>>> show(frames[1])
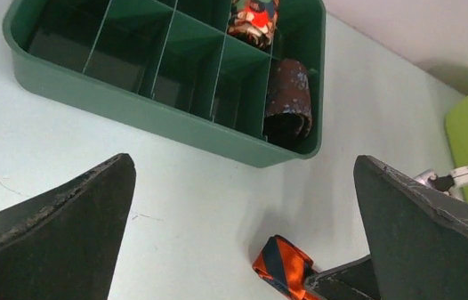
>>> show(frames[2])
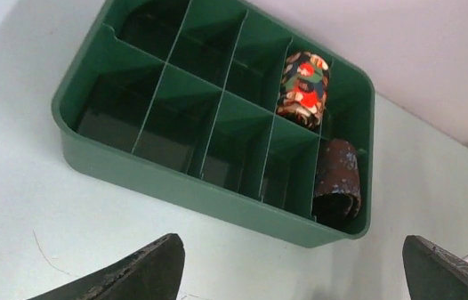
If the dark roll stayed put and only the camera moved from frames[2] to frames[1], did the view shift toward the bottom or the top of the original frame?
The bottom.
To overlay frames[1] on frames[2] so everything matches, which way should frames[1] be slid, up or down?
Down.
